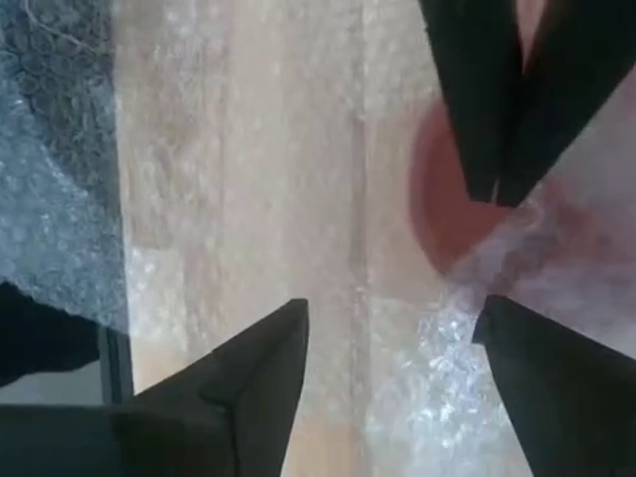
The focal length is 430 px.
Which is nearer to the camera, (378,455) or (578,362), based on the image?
(578,362)

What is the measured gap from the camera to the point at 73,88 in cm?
25.7

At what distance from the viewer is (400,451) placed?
0.747 ft

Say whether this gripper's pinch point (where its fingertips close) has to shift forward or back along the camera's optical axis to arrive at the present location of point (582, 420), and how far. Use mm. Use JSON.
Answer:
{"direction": "back", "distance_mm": 43}

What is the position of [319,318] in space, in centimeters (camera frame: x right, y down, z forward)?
(0.2, 4.4, 23.5)

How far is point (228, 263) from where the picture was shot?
24.6 centimetres

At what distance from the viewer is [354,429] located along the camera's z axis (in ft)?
0.76

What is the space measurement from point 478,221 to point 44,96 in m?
0.26

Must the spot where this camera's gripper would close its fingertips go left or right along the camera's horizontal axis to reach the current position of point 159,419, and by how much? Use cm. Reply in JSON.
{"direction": "left", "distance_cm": 3.5}

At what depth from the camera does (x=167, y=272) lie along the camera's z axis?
0.25 metres

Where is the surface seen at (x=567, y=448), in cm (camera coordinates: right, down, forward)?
(4.2, 3.6, 6.9)

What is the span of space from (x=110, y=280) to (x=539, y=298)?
23.9 centimetres

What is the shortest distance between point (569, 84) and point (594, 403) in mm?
58

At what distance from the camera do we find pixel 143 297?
0.26m

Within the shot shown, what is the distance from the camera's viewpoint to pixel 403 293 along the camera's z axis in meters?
0.23

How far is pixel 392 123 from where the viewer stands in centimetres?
22.3

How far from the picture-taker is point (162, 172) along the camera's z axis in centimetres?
25.2

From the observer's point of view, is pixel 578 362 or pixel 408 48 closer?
pixel 578 362

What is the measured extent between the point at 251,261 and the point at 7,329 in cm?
16.2

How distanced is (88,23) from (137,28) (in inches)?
1.04

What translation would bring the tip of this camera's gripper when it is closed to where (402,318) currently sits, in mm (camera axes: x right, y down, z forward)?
(25, 24, 117)

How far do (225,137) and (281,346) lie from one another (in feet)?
0.61

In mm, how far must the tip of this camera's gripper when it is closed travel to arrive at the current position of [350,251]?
123

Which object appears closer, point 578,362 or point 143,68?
point 578,362

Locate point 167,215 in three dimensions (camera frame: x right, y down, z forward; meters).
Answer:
(-0.085, -0.013, 0.252)
